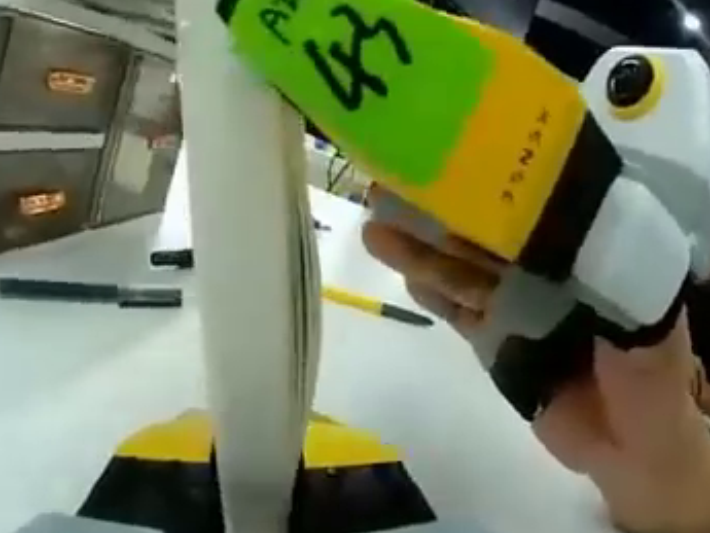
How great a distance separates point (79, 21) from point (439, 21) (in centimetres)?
21.5

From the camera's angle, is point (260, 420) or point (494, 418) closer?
point (260, 420)

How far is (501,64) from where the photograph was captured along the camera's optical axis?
0.147 ft

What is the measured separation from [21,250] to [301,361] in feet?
0.761

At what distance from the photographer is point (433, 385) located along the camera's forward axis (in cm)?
27.5

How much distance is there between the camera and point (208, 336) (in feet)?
0.209

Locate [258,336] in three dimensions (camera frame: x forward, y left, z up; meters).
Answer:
(0.065, 0.014, -0.011)

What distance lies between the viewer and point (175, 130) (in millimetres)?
324

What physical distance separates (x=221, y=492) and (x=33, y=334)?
0.466ft

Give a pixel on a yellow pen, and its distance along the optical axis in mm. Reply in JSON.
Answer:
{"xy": [373, 303], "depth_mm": 359}

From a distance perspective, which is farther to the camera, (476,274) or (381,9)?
(476,274)

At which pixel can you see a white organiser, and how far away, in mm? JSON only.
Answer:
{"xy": [33, 79], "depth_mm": 153}

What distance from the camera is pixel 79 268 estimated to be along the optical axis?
22.2 centimetres

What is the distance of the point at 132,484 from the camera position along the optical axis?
0.068 metres

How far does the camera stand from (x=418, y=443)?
0.691 ft

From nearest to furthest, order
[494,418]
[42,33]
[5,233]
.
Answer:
[42,33], [5,233], [494,418]

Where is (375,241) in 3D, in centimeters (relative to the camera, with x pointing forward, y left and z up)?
(16.4, -0.8, 0.9)

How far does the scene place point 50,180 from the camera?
19.7 cm
